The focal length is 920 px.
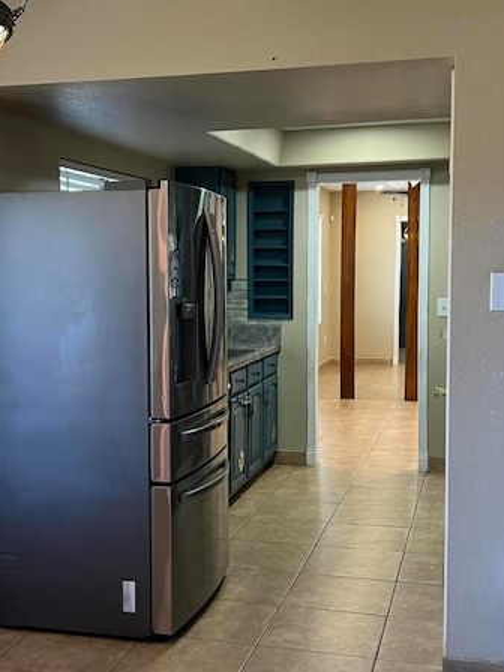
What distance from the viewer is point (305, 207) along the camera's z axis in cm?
663

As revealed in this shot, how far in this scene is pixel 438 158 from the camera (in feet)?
19.8

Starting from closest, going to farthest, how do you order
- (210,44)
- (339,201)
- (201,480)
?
(210,44) → (201,480) → (339,201)

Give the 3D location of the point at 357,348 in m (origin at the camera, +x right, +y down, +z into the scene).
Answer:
(1.48, 0.18, 13.10)

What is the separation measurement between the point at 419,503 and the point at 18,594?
2.80 metres

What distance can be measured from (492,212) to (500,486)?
89 centimetres

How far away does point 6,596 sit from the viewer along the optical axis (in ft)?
11.8

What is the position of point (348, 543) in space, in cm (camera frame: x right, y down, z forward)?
(50, 107, 480)

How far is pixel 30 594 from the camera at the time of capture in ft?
11.8

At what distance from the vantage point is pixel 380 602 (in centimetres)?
396

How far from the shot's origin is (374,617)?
12.4 ft

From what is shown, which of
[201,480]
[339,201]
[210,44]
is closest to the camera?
[210,44]

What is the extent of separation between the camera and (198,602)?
377 cm

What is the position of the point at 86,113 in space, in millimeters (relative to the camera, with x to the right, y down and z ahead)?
(-720, -966, 3965)

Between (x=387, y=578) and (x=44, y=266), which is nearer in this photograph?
(x=44, y=266)

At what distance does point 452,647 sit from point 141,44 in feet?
7.65

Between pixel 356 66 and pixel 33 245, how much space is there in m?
1.36

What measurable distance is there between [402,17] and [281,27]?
40cm

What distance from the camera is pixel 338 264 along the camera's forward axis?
503 inches

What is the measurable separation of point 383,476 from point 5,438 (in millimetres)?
3375

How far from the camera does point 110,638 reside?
3.53 m

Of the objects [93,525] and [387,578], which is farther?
[387,578]

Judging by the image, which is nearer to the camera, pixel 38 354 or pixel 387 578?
pixel 38 354
